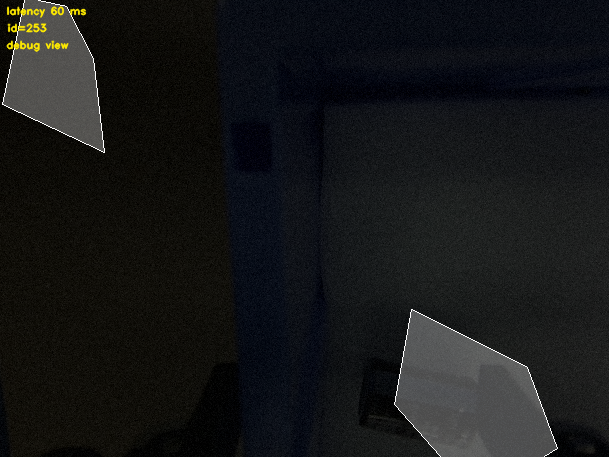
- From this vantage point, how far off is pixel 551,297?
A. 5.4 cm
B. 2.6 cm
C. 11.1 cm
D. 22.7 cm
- D.
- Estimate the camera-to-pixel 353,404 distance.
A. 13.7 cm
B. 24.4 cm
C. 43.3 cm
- B.
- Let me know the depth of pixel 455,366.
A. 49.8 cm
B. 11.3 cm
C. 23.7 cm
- C.
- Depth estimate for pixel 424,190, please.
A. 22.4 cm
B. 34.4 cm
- A.
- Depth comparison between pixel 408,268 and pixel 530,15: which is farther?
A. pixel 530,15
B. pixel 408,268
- B.
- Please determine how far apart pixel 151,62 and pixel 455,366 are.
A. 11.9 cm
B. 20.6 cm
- B.
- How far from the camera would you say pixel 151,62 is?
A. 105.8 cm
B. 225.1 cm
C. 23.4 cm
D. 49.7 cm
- C.
